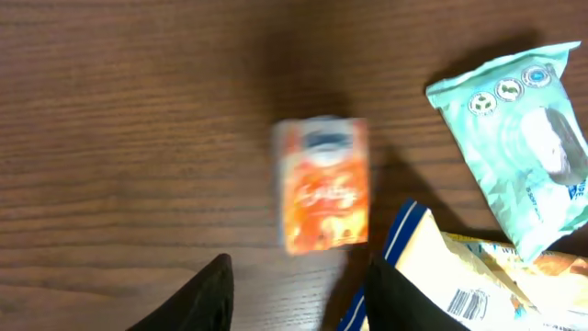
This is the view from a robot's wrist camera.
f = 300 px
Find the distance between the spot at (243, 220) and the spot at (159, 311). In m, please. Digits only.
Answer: 0.141
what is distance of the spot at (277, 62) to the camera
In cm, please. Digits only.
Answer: 19.7
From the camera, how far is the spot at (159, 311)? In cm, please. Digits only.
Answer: 6.0
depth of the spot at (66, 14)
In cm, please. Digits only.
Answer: 19.5
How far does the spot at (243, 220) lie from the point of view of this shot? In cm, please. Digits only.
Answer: 20.1
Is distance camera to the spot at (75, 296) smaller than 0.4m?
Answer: Yep
